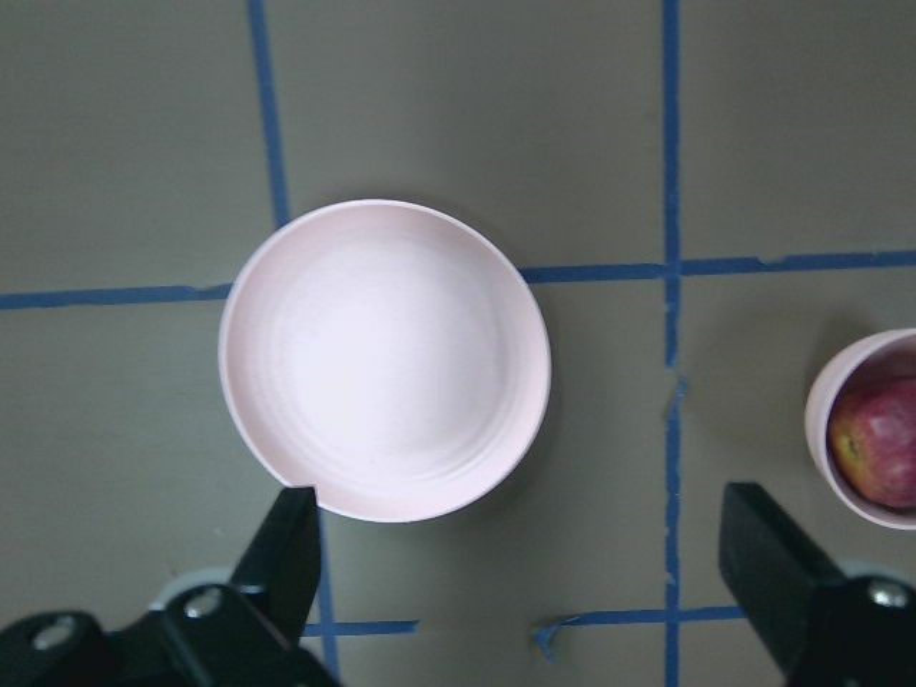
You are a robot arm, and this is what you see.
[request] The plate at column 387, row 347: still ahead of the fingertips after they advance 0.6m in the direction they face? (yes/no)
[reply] no
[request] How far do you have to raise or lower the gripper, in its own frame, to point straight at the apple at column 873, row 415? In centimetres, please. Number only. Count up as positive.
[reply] -5.0
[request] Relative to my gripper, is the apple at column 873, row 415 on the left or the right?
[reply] right
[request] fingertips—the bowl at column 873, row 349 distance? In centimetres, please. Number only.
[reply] 31.3
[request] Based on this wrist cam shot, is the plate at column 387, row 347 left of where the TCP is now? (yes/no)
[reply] yes
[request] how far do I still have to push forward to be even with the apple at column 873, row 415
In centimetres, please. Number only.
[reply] 22.4
